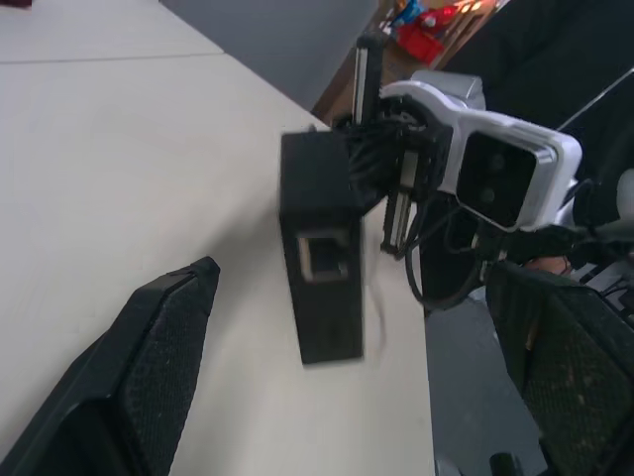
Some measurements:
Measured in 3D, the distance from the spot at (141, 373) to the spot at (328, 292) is 2.0 in.
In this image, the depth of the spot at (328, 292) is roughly 4.0 in.
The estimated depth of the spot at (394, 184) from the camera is 8.0 in.
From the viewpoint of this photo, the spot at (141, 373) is 2.4 in away.
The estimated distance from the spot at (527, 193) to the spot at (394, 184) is 2.4 in.
